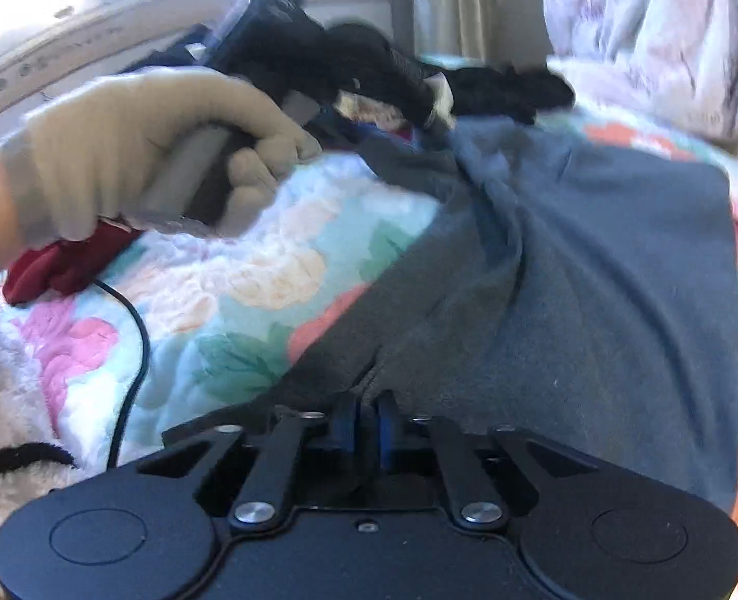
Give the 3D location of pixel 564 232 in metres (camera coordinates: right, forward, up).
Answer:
(0.129, 0.228, 0.045)

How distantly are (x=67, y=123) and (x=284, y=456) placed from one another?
14.8 cm

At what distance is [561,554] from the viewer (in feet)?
0.14

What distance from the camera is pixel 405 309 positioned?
0.580ft

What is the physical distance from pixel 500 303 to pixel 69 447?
236 mm

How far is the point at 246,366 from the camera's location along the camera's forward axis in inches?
7.18

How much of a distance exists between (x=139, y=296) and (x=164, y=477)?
20.4cm

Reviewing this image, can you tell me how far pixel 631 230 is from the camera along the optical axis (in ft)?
0.75

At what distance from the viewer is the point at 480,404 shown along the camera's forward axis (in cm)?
13.9

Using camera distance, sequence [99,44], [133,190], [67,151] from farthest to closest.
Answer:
[99,44] → [133,190] → [67,151]

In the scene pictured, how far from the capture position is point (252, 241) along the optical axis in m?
0.26

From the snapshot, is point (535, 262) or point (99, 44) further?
point (99, 44)

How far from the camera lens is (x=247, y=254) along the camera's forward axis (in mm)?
251

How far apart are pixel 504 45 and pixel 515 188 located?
1.14 meters

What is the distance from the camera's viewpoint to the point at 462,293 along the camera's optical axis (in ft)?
0.56

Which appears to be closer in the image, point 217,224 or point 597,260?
point 217,224

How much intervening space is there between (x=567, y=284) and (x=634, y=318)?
0.141ft

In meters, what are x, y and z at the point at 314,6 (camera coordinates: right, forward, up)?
(-0.154, 0.866, 0.851)

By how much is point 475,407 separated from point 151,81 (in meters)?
0.19

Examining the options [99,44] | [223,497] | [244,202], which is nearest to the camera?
[223,497]

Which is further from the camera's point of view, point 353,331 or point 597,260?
point 597,260

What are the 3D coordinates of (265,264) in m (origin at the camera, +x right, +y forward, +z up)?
(-0.067, 0.242, 0.023)

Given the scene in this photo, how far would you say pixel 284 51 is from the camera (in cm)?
17.2
